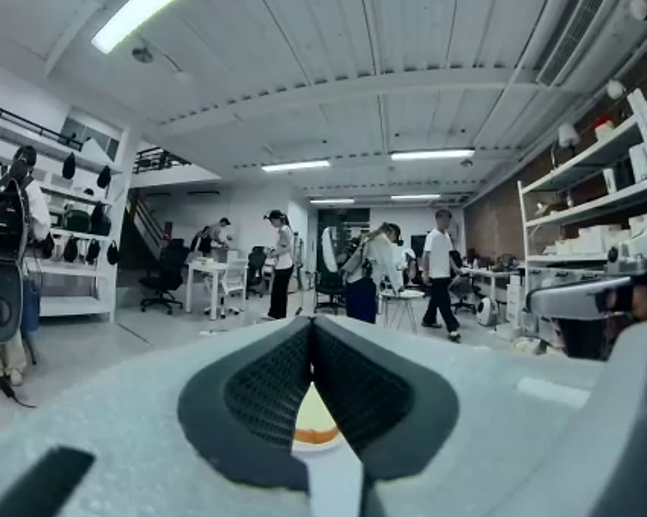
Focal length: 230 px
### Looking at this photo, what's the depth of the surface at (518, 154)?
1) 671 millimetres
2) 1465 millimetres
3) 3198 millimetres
3)

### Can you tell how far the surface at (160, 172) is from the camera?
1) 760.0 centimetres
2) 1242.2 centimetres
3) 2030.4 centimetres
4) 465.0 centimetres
4)

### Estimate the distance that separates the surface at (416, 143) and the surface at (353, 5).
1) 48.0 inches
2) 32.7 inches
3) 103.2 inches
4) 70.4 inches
3)

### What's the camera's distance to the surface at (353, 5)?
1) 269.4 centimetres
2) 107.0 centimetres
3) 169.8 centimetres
2)

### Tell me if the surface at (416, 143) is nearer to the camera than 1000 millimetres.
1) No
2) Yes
1)

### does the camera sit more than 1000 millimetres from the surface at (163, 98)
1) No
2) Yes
2)

